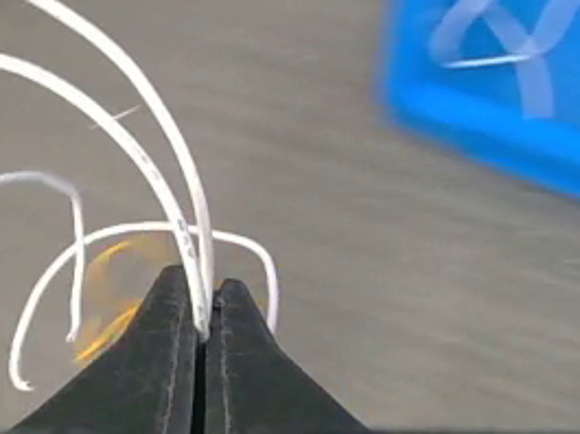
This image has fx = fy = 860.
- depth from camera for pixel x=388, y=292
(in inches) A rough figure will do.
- Approx. 16 inches.
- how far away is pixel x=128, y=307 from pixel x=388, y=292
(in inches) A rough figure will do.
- Approx. 5 inches.
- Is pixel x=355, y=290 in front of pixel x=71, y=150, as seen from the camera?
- Yes.
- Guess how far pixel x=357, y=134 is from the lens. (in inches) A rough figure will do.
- Approx. 18 inches.
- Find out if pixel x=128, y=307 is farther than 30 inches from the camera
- No.
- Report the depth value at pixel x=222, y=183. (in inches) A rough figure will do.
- Approx. 18 inches.
